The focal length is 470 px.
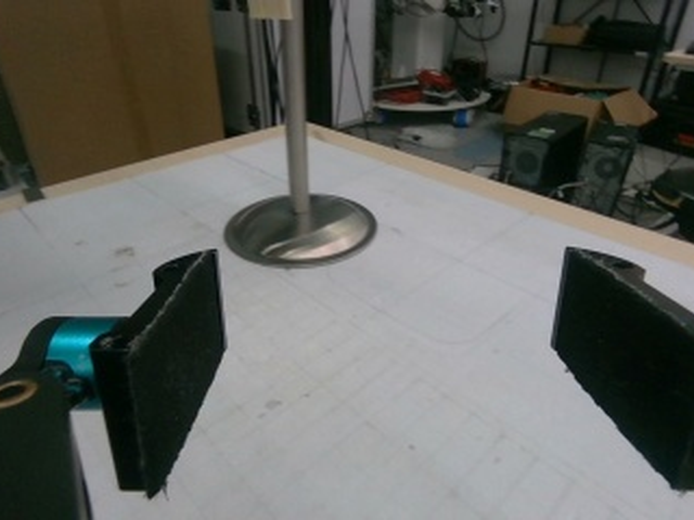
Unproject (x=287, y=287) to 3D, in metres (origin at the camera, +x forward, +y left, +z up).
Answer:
(0.379, 0.048, -0.022)

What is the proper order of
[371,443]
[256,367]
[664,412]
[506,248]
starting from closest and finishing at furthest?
[664,412], [371,443], [256,367], [506,248]

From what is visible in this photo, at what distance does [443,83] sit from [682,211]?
88.33 inches

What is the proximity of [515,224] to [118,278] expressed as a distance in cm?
36.9

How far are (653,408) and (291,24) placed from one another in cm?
36.4

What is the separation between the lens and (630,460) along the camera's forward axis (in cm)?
24.5

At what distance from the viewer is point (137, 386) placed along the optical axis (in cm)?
6.5

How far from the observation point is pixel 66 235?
45.3 cm

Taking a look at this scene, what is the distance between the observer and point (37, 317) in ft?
1.136

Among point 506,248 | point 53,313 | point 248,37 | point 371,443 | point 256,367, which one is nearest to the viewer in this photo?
point 371,443

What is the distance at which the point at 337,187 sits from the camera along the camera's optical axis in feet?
1.797

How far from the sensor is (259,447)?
252mm

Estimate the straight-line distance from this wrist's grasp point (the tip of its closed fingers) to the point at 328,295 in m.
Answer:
0.257

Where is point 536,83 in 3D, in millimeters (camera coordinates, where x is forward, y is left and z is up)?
(2732, -1097, 1024)

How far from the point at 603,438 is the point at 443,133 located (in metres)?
2.779

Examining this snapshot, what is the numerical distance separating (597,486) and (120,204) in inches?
19.48

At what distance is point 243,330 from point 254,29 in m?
2.105

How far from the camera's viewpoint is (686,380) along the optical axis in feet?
0.220

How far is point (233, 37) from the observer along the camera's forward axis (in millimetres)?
2235

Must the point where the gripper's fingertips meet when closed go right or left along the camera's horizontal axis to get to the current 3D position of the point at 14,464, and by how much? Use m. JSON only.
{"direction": "left", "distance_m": 0.042}

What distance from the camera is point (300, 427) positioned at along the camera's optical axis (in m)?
0.262

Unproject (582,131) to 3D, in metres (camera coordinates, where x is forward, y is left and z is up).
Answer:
(1.762, -0.877, 0.482)

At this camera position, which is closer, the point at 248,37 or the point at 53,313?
the point at 53,313

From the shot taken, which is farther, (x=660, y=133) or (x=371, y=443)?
(x=660, y=133)

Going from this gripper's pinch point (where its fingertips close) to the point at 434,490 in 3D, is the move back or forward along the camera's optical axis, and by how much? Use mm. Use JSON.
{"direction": "forward", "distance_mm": 119}

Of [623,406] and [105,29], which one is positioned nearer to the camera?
[623,406]

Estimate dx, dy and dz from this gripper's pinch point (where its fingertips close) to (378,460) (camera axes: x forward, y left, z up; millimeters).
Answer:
(133, -9, -96)
